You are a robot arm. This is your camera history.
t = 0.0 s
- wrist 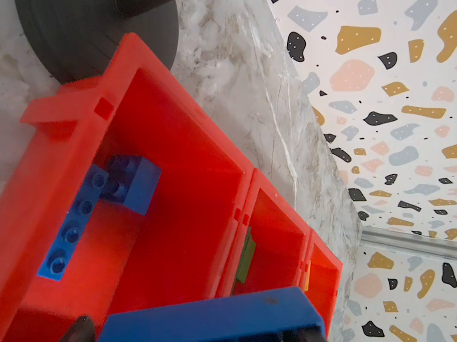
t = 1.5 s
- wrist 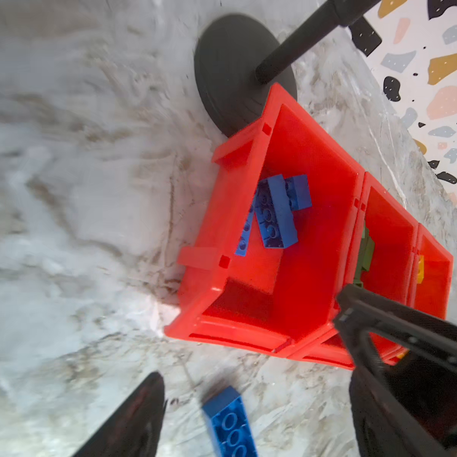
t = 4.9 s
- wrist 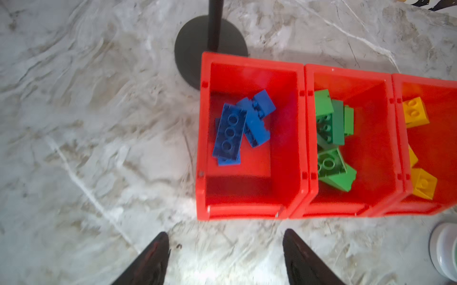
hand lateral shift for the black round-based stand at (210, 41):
17 mm to the left
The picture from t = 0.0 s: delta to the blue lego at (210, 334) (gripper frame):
7 mm to the right / 15 mm up / 10 mm back
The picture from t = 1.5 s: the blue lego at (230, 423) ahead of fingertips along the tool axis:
72 mm
